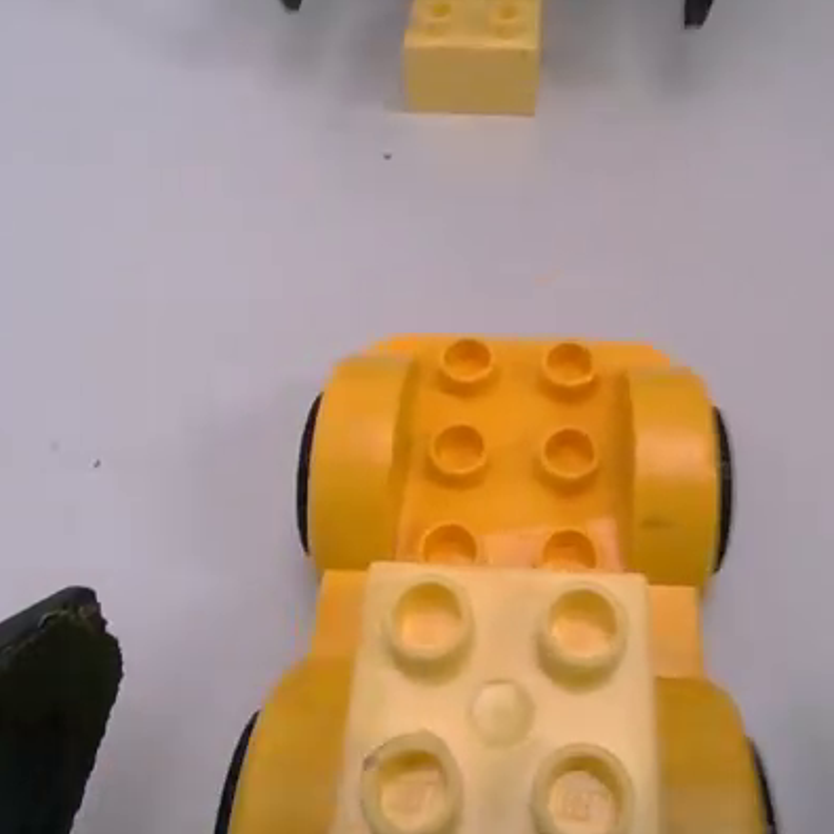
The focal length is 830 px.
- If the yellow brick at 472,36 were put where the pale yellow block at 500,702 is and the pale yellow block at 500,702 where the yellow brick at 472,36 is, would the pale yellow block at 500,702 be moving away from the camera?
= yes
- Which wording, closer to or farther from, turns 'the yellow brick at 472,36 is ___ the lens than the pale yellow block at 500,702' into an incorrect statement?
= closer to
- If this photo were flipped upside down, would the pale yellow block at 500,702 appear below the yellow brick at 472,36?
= no
